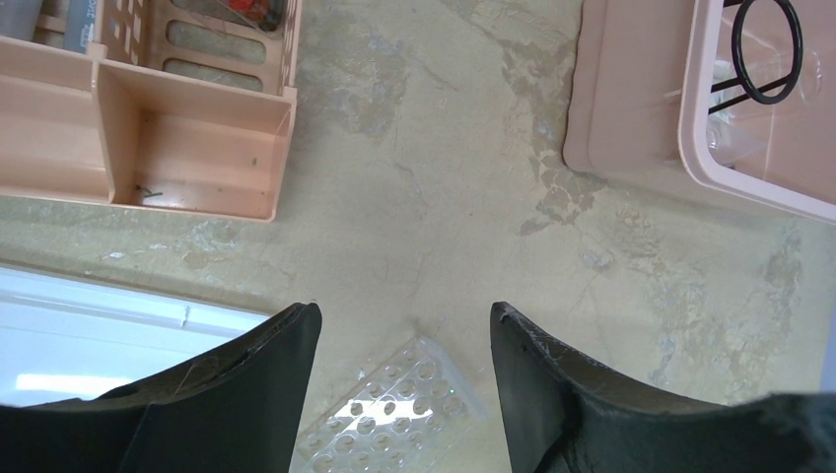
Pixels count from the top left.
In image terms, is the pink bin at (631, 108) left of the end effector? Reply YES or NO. NO
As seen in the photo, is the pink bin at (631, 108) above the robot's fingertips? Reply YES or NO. YES.
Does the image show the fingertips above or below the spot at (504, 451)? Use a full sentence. In the image, the fingertips are above the spot at (504, 451).
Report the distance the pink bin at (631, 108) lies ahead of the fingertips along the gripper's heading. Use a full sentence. The forward offset of the pink bin at (631, 108) from the gripper's fingertips along the tool axis is 7.5 inches.
